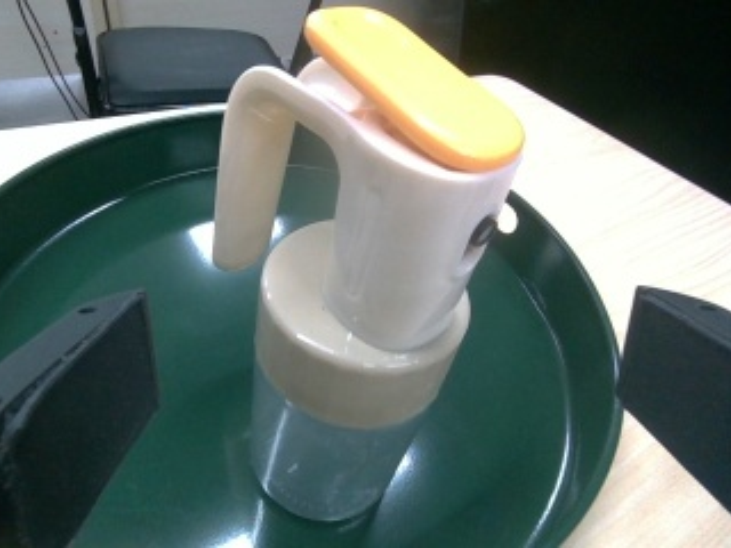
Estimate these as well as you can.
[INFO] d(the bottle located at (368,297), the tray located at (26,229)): 0.231 metres
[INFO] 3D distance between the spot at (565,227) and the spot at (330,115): 0.315 metres
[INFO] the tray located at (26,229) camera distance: 0.256 metres
